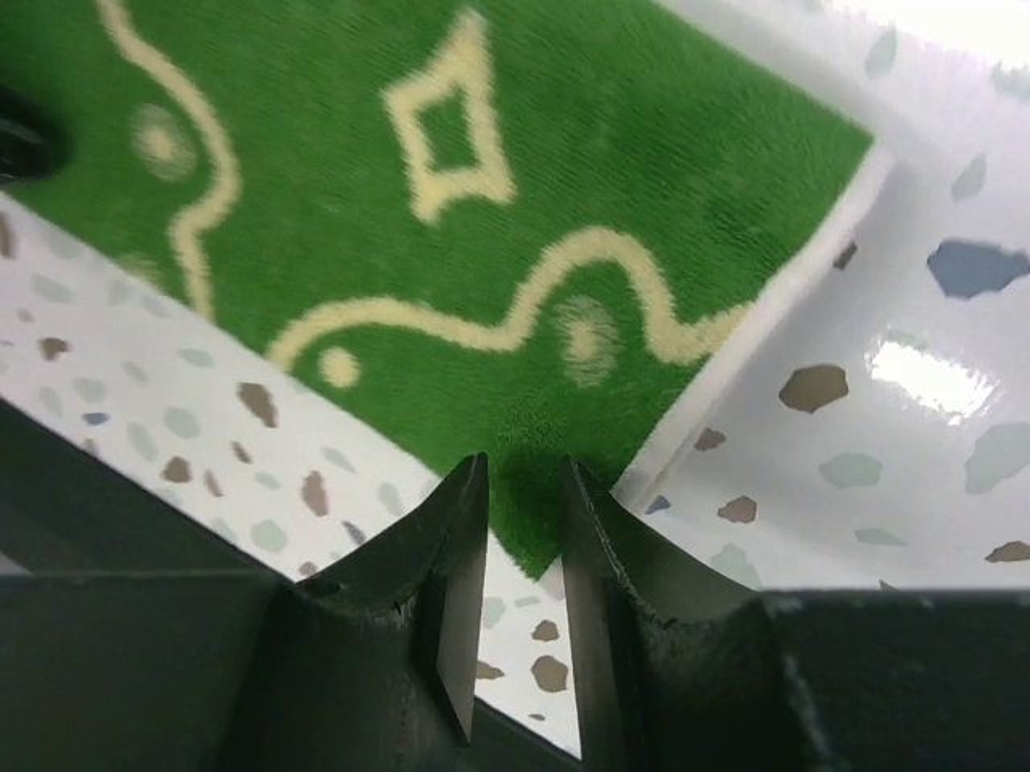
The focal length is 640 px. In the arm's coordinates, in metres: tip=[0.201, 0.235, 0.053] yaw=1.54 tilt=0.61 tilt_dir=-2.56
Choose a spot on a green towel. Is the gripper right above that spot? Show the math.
Green towel: pixel (491, 217)
Where the gripper would land: (547, 441)
Gap right in the picture ≈ -0.015 m
Gap up in the picture ≈ 0.056 m
Picture right, in the arm's axes = (cos(yaw), sin(yaw)) = (cos(1.54), sin(1.54)) = (0.031, 1.000)
Picture up, in the arm's axes = (-sin(yaw), cos(yaw)) = (-1.000, 0.031)
Move = gap right × picture right + gap up × picture up = -0.015 × (0.031, 1.000) + 0.056 × (-1.000, 0.031) = (-0.056, -0.013) m
Goal = tip + move = (0.201, 0.235) + (-0.056, -0.013) = (0.145, 0.222) m
Length of the move = √((-0.056)² + (-0.013)²) = 0.057 m
Lined up (within 0.02 m)? 0.057 ≥ 0.02, so no
